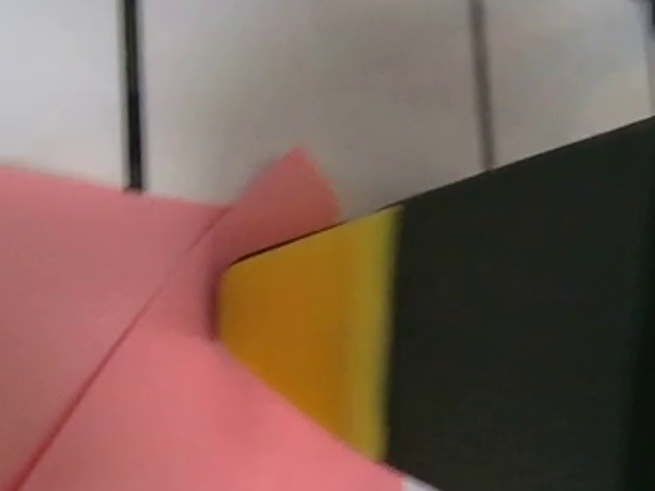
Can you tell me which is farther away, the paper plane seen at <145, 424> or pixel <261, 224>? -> Pixel <261, 224>.
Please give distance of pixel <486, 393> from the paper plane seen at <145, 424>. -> Roughly 5.5 cm.
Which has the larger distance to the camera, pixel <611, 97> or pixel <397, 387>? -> Pixel <611, 97>.
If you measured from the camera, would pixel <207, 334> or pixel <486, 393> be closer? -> Pixel <486, 393>.
